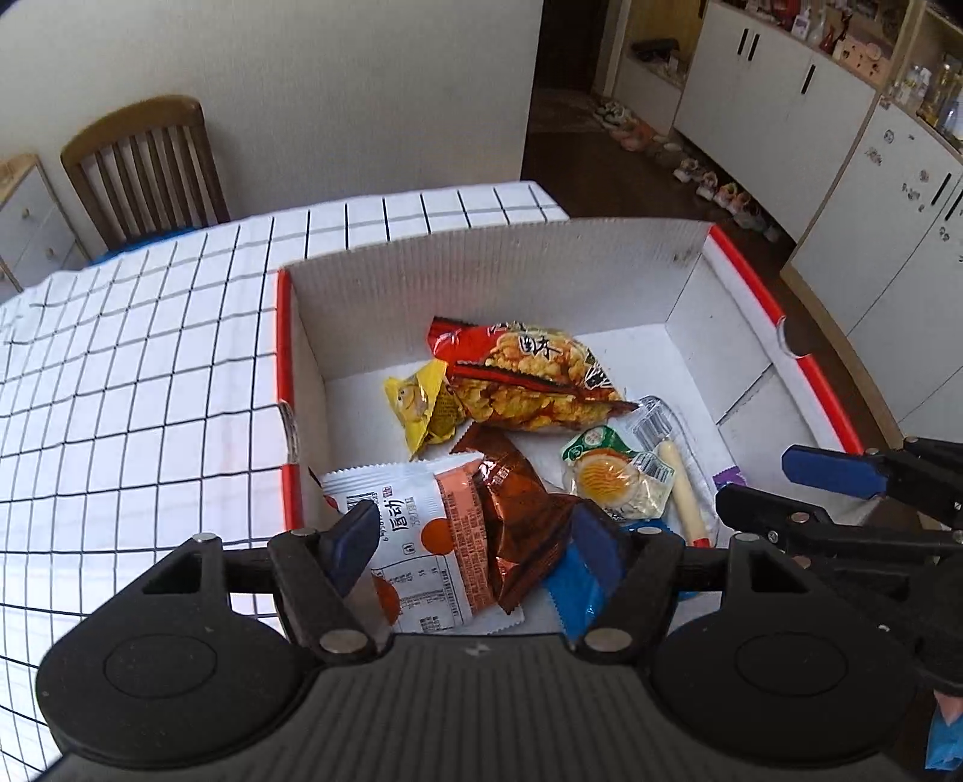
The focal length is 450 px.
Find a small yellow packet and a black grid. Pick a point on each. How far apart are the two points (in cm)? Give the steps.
Small yellow packet: at (429, 414), depth ≈ 25.5 cm
Black grid: at (138, 403), depth ≈ 28.6 cm
Gap in the image plane ≈ 24.2 cm
Depth gap = 28.6 − 25.5 = 3.1 cm
Total distance = √(gap in the image plane² + depth gap²) = √(24.2² + 3.1²) = 24.4 cm
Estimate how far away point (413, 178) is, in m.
1.10
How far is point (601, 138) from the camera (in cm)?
209.0
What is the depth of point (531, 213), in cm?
41.9
